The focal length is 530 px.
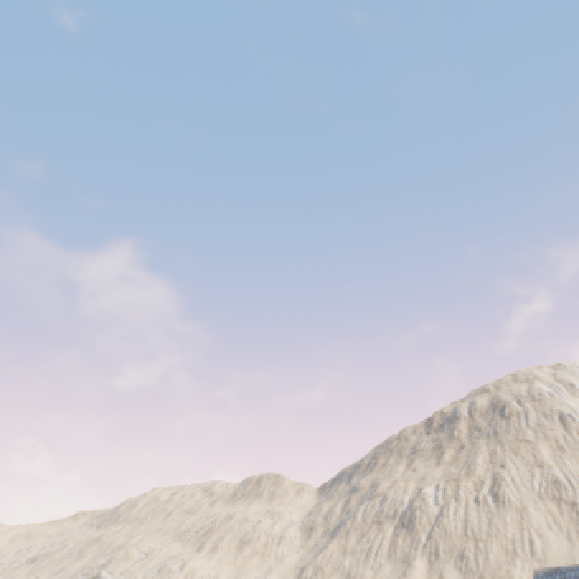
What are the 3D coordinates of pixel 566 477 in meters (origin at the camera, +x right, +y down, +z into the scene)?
(39.16, 27.03, 68.78)

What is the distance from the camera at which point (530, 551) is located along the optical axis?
190 ft

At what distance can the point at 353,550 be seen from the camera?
7421 centimetres

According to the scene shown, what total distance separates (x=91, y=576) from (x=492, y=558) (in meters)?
56.8

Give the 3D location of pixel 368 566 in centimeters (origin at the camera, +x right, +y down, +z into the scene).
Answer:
(1121, 3947, 6861)

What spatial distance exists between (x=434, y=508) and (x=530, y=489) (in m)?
14.0

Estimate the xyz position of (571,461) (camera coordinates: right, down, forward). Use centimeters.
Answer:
(4164, 2583, 7214)

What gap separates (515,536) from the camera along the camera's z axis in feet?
200

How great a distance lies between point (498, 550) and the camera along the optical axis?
2367 inches

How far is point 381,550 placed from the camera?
70.6 meters

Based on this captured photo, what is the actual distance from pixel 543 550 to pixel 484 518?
10.1 meters

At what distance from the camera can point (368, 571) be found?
67.4 m

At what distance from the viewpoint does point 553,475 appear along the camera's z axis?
69514 mm

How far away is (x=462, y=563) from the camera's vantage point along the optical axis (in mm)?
60650

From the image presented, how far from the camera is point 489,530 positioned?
211 feet
